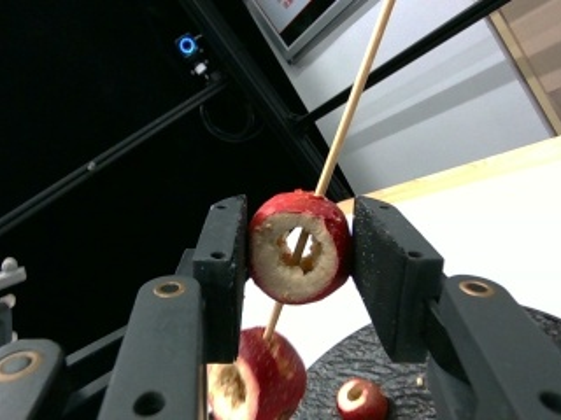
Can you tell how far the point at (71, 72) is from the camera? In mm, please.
Roughly 1272 millimeters
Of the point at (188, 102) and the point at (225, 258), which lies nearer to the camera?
The point at (225, 258)
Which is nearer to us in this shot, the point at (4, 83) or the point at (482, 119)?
The point at (4, 83)
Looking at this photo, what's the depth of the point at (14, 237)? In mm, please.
Roughly 1129 millimeters
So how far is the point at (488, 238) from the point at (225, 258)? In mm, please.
Roughly 301 millimeters
